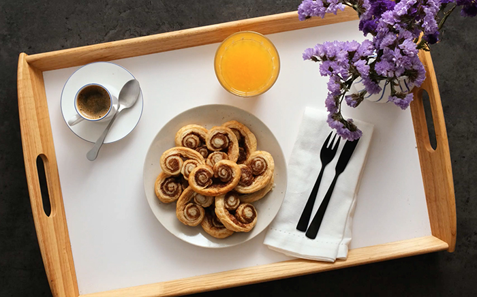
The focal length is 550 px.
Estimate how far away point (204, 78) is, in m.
0.837
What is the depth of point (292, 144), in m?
0.838
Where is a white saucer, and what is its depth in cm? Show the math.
Pixel: (114, 86)
Opposite edges: (86, 65), (116, 140)
Size in the image = sqrt((116 - 86)^2 + (140 - 65)^2) = 81 px
Real size: about 12.1 cm
Distance = focal length * real size / size in the image = 550 * 12.1 / 81 = 82.2 cm
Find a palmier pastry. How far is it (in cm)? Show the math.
Pixel: (214, 178)
Opposite edges: (189, 184), (239, 172)
Size in the image = sqrt((239 - 189)^2 + (184 - 172)^2) = 51 px
Real size: about 7.3 cm
Distance = focal length * real size / size in the image = 550 * 7.3 / 51 = 78.7 cm
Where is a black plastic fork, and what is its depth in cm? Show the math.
Pixel: (325, 161)
Opposite edges: (300, 230), (334, 134)
Size in the image = sqrt((334 - 300)^2 + (230 - 134)^2) = 102 px
Real size: about 15.3 cm
Distance = focal length * real size / size in the image = 550 * 15.3 / 102 = 82.5 cm
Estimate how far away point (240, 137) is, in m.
0.810
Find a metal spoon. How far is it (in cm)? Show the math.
Pixel: (124, 104)
Opposite edges: (88, 159), (137, 81)
Size in the image = sqrt((137 - 88)^2 + (159 - 81)^2) = 92 px
Real size: about 13.6 cm
Distance = focal length * real size / size in the image = 550 * 13.6 / 92 = 81.3 cm
